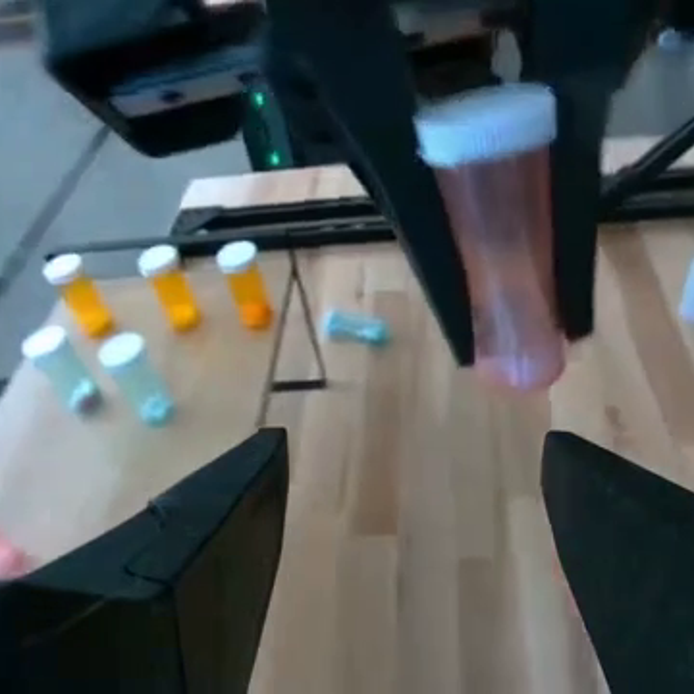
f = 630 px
Query: The pink bottle at x=500, y=253, left of the hand or right of it? Tell me briefly.
Result: Looks like right.
Query: Determine the axial distance between the fingertips and the pink bottle at x=500, y=253. Tell me briefly.
Result: About 1.6 centimetres, forward only.
Query: Need the vertical delta between the gripper's pointing axis and the pink bottle at x=500, y=253 in tool coordinates. Answer in a sentence.
Result: Move 3.3 centimetres up.
